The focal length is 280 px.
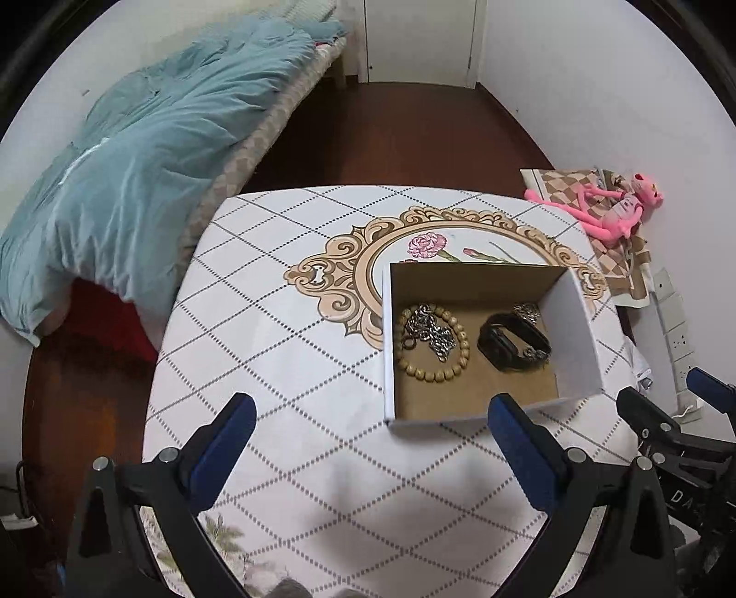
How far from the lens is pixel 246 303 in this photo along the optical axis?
291mm

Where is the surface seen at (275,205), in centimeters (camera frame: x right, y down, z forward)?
(-13.3, -15.0, 36.1)

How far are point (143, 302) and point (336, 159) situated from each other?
111.4 cm

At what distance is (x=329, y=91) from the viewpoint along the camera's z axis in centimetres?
161.4

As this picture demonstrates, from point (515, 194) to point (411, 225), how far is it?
987 mm

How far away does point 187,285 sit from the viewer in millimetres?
305

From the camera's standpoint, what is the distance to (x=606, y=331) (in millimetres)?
261

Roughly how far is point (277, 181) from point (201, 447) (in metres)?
1.23

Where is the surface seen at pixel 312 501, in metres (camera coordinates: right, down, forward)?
(-0.051, 0.164, 0.202)

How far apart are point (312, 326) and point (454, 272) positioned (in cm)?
14.5

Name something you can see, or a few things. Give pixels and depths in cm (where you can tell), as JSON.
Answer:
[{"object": "wooden bead bracelet", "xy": [428, 376]}, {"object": "black band", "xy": [502, 364]}, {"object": "silver chain", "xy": [435, 334]}, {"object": "white cloth", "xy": [276, 368], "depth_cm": 25.8}, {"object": "white cardboard box", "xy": [575, 331], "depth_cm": 20.9}, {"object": "teal duvet", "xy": [115, 184]}]

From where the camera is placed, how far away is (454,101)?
1499 mm

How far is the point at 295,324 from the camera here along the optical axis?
278 millimetres

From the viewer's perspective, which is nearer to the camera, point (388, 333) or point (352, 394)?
point (388, 333)

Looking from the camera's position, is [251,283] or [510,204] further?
[510,204]

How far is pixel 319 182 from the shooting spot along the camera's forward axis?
3.484 feet

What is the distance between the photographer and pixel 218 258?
1.060 feet

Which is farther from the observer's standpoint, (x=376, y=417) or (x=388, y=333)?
(x=376, y=417)
